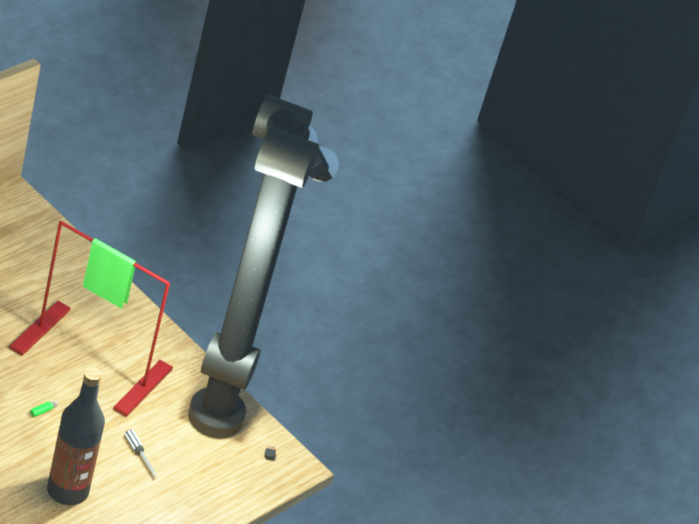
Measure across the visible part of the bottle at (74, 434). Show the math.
Real size ≈ 7.4 cm
Endpoints: (59, 431), (101, 440)
Size in pixels = √((101 - 59)² + (440 - 431)²) = 43 px
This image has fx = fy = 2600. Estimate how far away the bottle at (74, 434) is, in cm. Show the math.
Distance from the camera = focal length × real size / size in pixels = 2600 × 7.4 / 43 = 447.4 cm
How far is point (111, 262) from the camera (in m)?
4.703
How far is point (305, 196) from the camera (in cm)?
634.9
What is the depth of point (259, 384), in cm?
585.5
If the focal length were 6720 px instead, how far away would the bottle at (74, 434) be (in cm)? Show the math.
Distance from the camera = focal length × real size / size in pixels = 6720 × 7.4 / 43 = 1156.5 cm
